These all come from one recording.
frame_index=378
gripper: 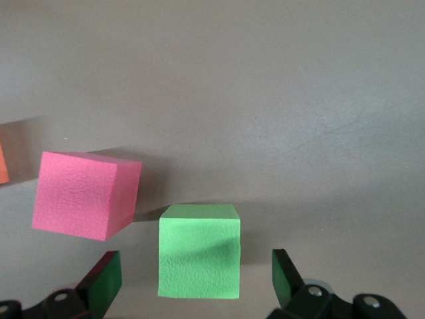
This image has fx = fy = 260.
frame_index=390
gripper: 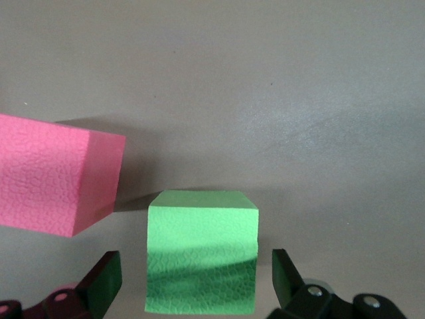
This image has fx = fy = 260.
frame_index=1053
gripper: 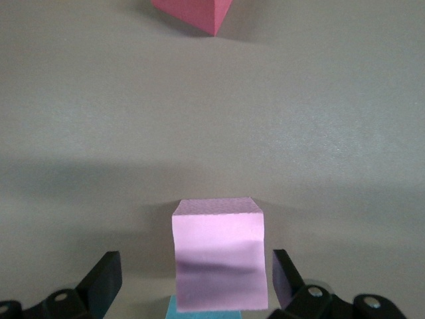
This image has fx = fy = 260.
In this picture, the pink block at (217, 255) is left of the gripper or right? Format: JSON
{"result": "right"}
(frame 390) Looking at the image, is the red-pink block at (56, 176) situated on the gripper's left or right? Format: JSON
{"result": "left"}
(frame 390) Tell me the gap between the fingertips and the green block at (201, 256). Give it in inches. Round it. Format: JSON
{"result_in": 1}
